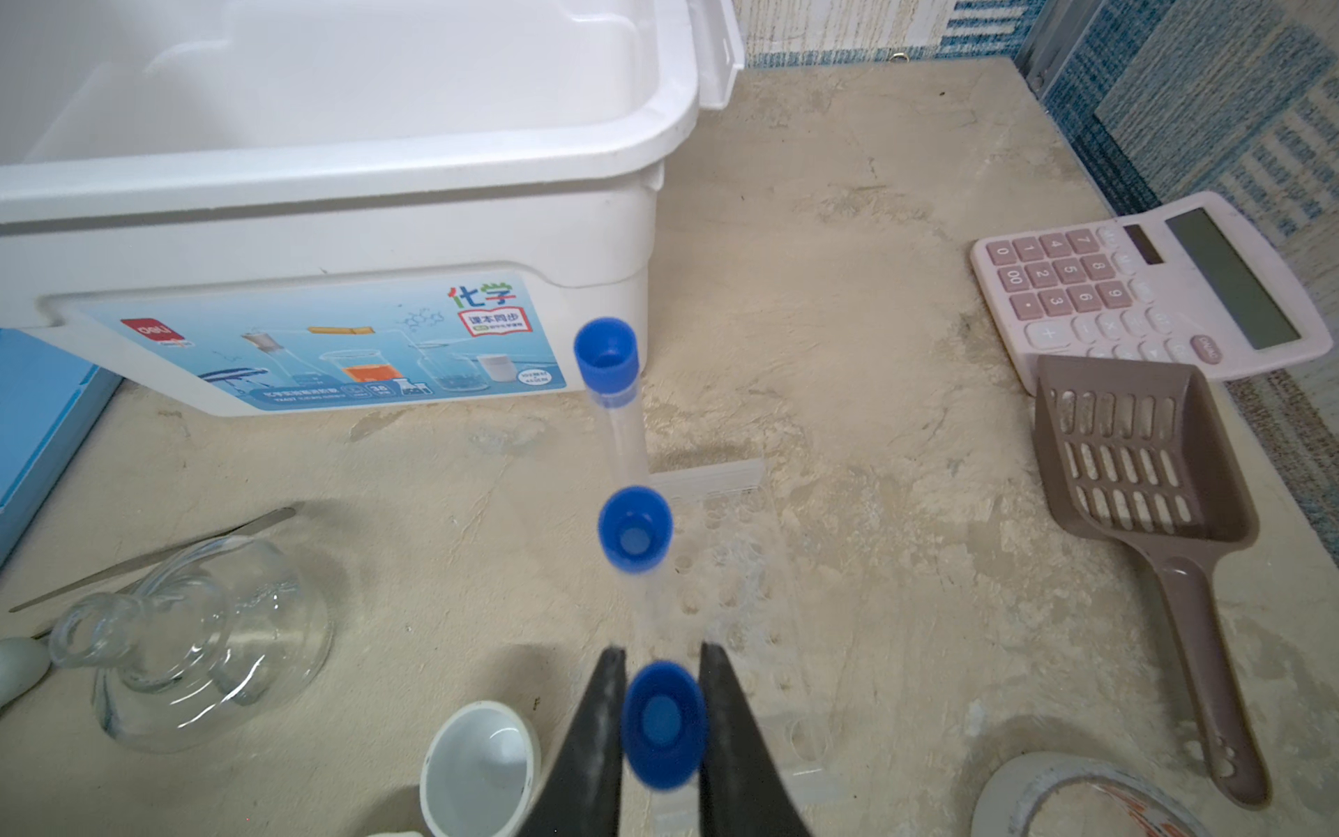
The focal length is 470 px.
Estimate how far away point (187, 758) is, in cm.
22.0
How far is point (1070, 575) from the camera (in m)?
0.245
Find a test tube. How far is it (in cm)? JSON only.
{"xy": [607, 338], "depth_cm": 11.5}
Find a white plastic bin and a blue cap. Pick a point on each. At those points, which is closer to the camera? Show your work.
White plastic bin: at (328, 204), depth ≈ 15.1 cm
Blue cap: at (662, 725), depth ≈ 7.7 cm
Compare the depths: 7.7 < 15.1
Closer: blue cap
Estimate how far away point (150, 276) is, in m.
0.175
